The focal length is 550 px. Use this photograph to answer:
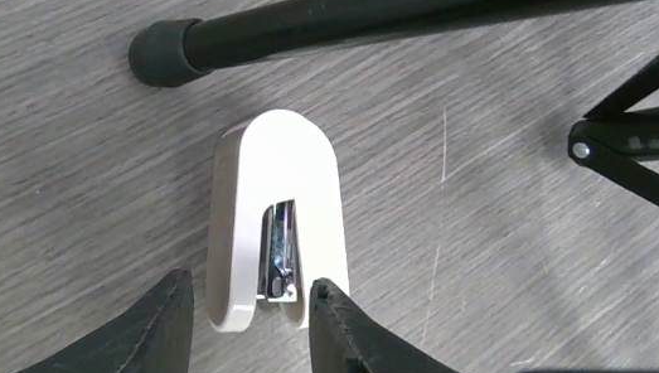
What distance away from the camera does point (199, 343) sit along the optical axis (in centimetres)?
17.1

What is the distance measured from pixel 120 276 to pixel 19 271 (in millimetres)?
29

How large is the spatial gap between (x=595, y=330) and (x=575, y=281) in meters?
0.026

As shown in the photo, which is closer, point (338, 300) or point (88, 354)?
point (88, 354)

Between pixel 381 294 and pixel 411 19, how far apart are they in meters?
0.116

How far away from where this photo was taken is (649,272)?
26.9cm

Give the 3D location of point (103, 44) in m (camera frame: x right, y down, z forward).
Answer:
(-0.070, -0.044, 0.164)

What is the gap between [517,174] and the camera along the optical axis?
0.235 metres

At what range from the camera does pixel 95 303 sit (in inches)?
6.19

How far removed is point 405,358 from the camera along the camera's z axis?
0.089 m

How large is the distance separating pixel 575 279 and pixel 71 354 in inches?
8.68

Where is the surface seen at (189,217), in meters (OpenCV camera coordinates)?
(-0.046, 0.010, 0.172)

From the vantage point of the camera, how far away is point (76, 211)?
157mm

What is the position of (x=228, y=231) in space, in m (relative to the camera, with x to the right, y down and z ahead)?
(-0.030, 0.013, 0.156)

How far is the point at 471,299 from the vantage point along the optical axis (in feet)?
0.728

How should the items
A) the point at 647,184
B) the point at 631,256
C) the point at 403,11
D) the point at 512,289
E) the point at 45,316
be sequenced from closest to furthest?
the point at 403,11
the point at 45,316
the point at 647,184
the point at 512,289
the point at 631,256

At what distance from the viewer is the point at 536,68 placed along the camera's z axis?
24.3cm

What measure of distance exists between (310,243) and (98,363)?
0.087 m

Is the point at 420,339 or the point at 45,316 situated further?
the point at 420,339

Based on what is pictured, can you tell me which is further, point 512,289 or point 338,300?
point 512,289

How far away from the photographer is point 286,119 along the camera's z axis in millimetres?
161

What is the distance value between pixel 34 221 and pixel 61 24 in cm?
6.0

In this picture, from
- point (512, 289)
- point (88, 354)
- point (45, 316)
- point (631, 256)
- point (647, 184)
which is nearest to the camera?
point (88, 354)
